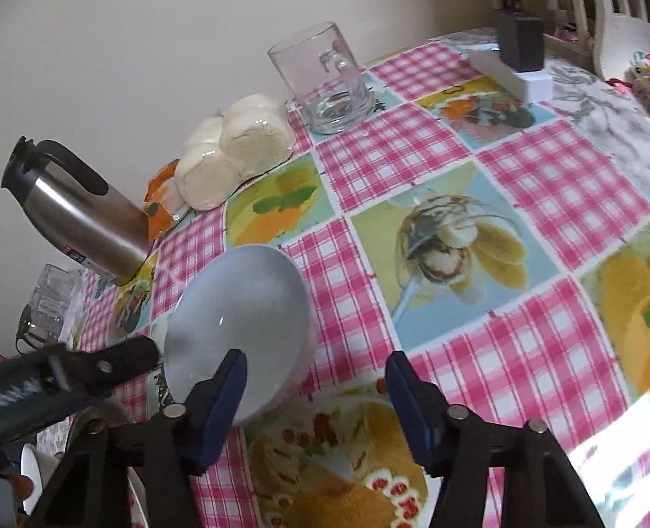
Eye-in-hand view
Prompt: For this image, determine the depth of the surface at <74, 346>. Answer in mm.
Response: 388

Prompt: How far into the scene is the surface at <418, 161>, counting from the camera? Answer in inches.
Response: 8.9

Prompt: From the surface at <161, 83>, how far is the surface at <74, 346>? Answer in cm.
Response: 51.1

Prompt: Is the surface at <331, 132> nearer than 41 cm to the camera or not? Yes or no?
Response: Yes.

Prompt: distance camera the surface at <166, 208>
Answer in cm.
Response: 33.9

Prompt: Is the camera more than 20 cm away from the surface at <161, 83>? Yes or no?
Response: Yes.

